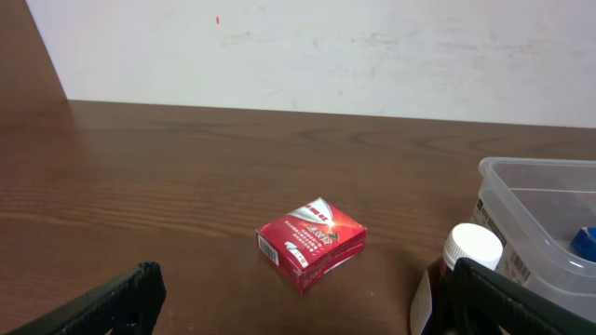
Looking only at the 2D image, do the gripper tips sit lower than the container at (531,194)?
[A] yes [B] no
[A]
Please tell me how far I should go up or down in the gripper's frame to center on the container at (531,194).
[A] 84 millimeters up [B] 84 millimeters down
[B]
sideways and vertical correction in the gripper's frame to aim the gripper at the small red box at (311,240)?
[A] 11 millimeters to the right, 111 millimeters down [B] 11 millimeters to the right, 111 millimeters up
[A]
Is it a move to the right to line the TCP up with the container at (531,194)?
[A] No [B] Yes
[B]
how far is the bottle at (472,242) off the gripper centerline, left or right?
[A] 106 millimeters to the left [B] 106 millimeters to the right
[B]
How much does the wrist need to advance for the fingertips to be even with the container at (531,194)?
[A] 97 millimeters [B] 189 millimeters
[B]
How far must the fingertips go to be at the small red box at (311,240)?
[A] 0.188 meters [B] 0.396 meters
[A]
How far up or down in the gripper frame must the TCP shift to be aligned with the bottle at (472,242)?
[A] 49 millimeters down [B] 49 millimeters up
[A]
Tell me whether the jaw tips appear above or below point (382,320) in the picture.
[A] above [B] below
[A]
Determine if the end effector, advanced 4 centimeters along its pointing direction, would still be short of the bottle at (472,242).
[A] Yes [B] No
[A]
